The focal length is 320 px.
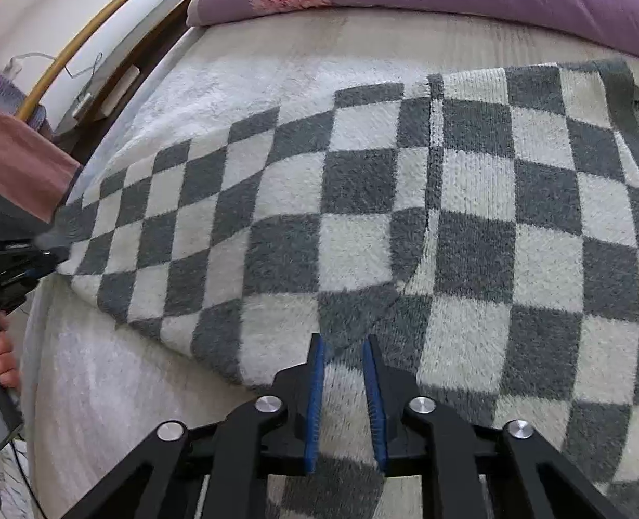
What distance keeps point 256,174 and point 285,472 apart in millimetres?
177

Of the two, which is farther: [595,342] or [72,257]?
[72,257]

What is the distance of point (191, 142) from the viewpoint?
0.246 meters

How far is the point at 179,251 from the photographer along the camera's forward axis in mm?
209

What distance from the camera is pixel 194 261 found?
0.658 feet

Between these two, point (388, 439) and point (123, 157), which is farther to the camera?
point (123, 157)

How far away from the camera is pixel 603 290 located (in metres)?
0.114

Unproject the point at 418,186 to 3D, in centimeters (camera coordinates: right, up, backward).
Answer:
(5.3, 3.9, -16.4)

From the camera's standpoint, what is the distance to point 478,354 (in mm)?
130

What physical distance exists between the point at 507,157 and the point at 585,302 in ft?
0.302

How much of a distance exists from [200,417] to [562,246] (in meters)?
0.226

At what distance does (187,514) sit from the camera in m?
0.056

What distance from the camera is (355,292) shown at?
6.19 inches

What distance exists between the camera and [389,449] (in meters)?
0.068

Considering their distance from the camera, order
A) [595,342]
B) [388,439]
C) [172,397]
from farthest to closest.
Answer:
1. [172,397]
2. [595,342]
3. [388,439]

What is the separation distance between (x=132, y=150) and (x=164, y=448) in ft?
1.035

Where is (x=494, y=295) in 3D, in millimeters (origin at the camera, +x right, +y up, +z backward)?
(83, -17, -136)

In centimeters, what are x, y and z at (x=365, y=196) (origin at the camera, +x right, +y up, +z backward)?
(2.5, 3.5, -17.2)

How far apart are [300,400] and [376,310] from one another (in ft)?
0.241

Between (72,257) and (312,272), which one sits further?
(72,257)

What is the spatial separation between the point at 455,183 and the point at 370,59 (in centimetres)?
14.5

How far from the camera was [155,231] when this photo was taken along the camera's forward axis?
0.743ft

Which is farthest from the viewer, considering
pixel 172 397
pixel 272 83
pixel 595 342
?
pixel 272 83
